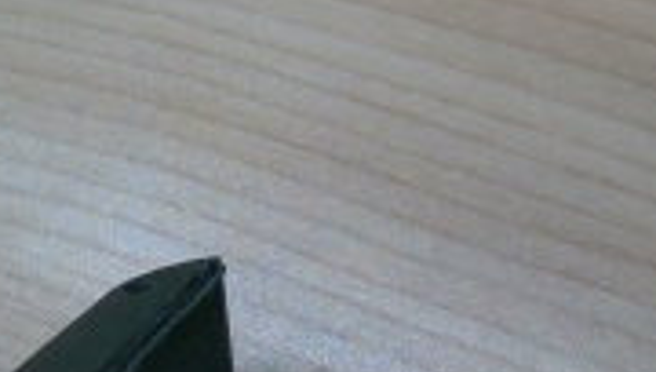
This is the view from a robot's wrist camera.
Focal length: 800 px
Say the depth of pixel x=380, y=147. Report lengths in cm. Answer: 12.3 cm.
Quick one: depth of pixel x=603, y=348? Report lengths in cm. Answer: 9.9 cm.
If I'm looking through this camera, how far away is pixel x=654, y=227? Report lengths in cm. Answer: 10.7 cm.
Does the gap between the lens and pixel x=610, y=268 exceed 8 cm? Answer: Yes.
From this vantage point, how far off is pixel x=442, y=366? Report lengths in cm. Answer: 10.3 cm.
